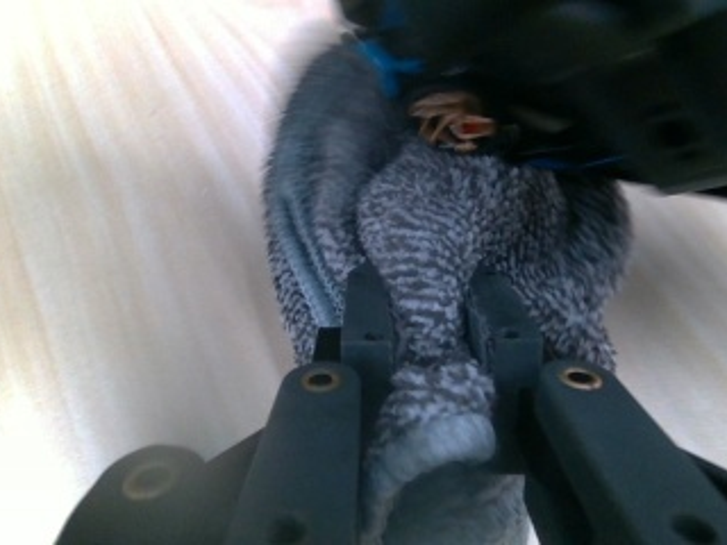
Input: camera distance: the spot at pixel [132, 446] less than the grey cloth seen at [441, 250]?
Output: no
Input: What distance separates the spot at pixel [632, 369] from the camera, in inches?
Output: Around 6.0 in.
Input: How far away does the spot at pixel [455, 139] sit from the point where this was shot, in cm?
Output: Somewhere near 8.7 cm.
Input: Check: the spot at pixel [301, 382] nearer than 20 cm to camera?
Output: yes
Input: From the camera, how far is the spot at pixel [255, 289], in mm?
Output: 172 mm from the camera.
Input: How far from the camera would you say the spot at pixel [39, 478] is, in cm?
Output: Its depth is about 15.3 cm.
